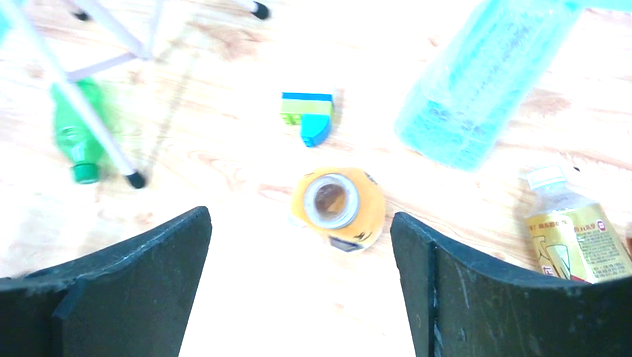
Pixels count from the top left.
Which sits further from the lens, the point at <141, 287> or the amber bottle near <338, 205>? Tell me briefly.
The more distant is the amber bottle near <338, 205>.
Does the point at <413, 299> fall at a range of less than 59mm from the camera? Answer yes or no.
no
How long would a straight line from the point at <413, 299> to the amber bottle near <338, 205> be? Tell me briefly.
79mm
